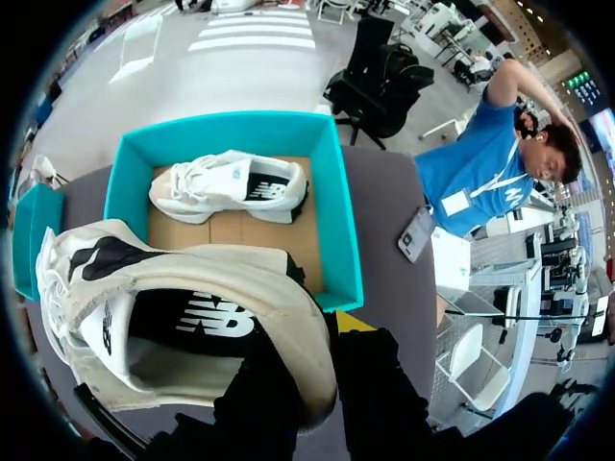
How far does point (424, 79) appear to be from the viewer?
650 mm

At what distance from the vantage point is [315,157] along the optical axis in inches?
14.84

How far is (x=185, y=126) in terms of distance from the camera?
0.751 feet

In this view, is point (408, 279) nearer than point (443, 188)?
Yes

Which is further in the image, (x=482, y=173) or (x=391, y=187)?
(x=482, y=173)

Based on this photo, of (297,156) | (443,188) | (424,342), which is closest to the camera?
(297,156)

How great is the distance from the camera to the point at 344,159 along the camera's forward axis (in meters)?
0.450

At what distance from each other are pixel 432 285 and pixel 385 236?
0.204 m

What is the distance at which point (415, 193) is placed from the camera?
0.501 meters

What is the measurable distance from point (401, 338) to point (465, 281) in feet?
1.922

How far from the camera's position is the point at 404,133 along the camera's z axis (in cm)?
159.3

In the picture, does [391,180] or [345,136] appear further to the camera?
[345,136]

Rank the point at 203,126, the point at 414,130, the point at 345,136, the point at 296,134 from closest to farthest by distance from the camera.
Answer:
the point at 203,126 → the point at 296,134 → the point at 345,136 → the point at 414,130

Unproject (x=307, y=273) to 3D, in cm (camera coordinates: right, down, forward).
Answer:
(-2.8, 7.0, 37.9)

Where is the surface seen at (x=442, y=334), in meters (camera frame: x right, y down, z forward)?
(1.023, 0.837, 1.346)

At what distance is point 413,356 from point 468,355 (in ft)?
3.539

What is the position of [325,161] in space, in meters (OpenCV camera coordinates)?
(0.006, -0.127, 0.330)

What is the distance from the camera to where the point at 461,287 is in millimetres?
741

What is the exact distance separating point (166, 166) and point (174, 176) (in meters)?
0.130

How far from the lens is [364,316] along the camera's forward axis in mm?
403

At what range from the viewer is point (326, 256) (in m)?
0.361

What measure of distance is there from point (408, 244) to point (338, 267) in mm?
232

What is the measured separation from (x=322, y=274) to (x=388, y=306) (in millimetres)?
179
